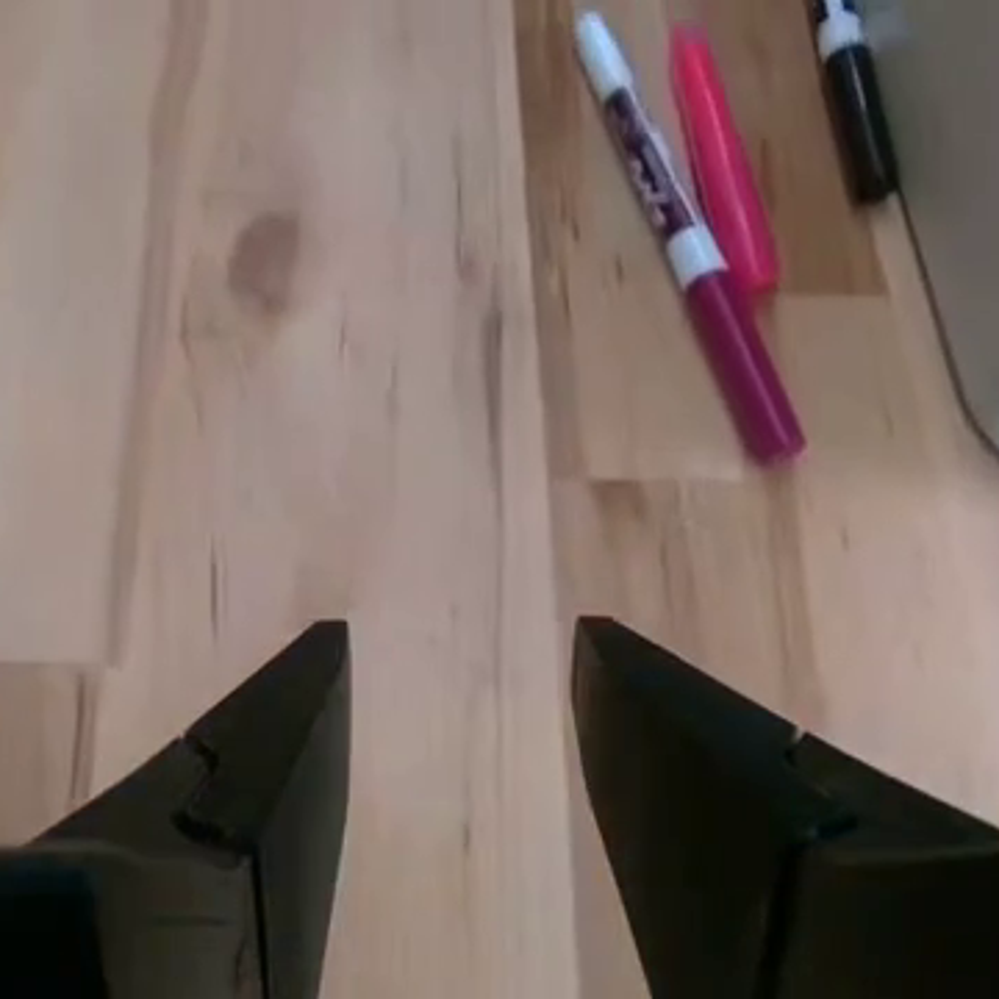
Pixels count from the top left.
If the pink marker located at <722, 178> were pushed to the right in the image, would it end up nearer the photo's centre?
no

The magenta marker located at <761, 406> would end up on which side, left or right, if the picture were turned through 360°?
right

